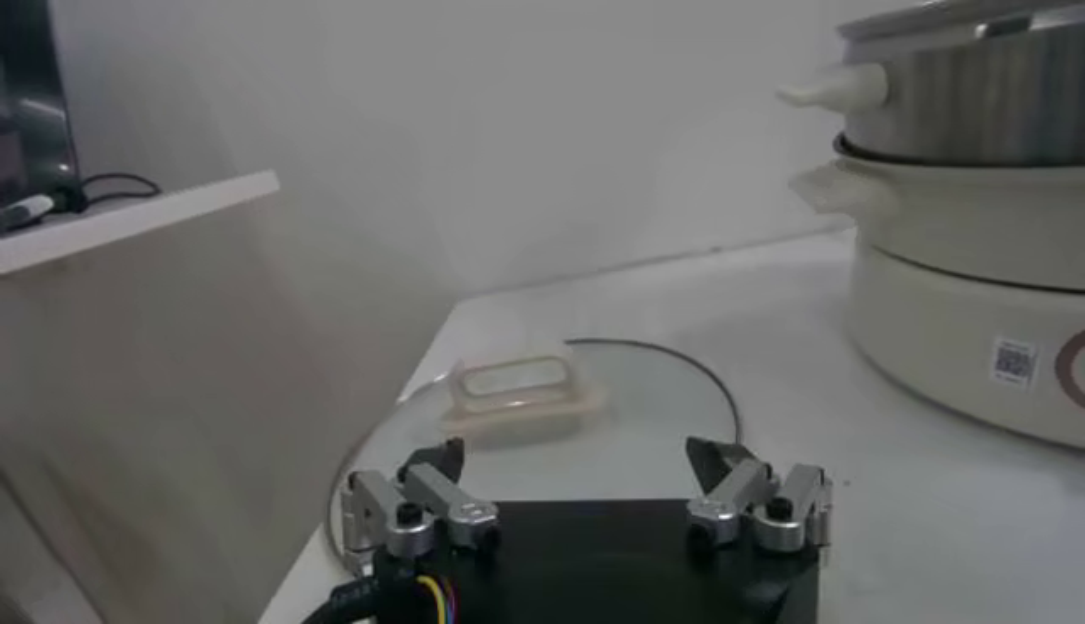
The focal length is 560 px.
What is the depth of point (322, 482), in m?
0.847
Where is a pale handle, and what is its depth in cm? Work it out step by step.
Position in the image: (850, 87)
Opposite edges: (777, 89), (887, 89)
Apparent size = 887 - 777 = 110 px
True size ≈ 6.3 cm
Depth = focal length · true size / apparent size = 560 · 6.3 / 110 = 32.1 cm
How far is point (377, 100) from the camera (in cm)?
63.0
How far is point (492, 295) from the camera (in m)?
0.697
